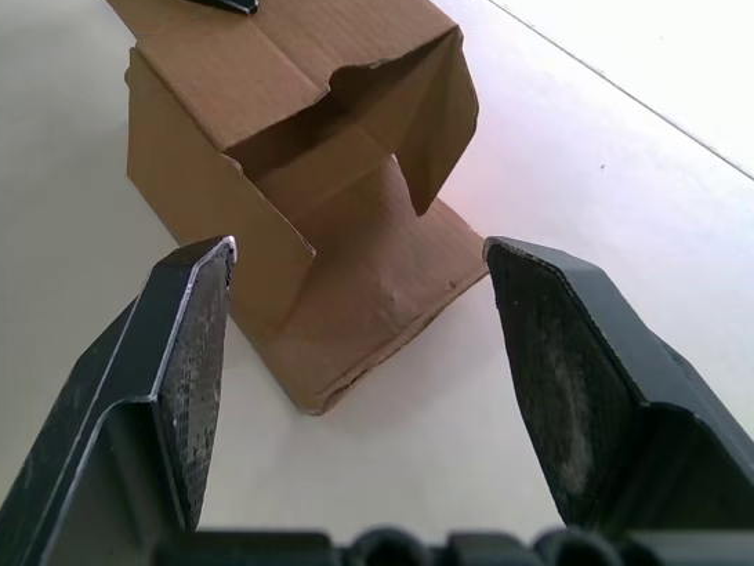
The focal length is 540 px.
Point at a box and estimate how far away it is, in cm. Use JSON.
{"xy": [341, 134], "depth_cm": 25.0}
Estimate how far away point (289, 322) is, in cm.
21.1
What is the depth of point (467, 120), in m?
0.20
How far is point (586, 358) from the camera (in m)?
0.07
